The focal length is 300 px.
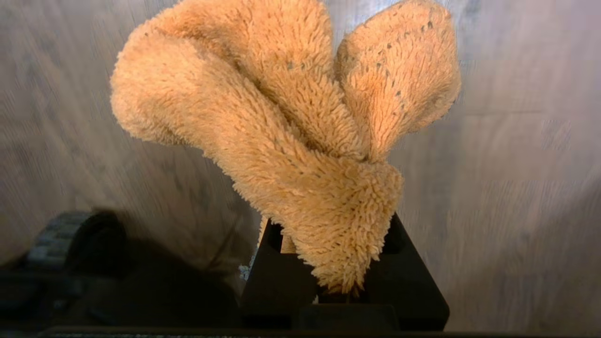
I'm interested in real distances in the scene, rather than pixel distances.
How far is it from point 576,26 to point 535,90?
0.270ft

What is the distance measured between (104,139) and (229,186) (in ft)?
0.66

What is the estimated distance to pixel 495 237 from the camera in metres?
0.52

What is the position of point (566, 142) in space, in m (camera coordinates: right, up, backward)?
(0.391, 0.042, -0.442)

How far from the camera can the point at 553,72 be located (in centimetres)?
40.0

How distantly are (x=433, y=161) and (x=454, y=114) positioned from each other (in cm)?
7.3

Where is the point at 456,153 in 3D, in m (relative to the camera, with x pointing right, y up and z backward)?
(0.228, 0.025, -0.447)

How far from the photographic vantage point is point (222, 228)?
20.18 inches

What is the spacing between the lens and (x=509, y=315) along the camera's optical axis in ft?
1.95

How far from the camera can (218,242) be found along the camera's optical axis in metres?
0.53

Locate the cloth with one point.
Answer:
(281, 117)

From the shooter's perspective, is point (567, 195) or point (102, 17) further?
point (567, 195)

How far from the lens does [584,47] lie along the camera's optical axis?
38.8 centimetres

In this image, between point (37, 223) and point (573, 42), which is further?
point (37, 223)

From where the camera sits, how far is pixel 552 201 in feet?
1.59

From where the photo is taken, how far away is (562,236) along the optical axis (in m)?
0.52

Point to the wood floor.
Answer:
(516, 188)

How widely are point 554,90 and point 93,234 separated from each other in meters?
0.69
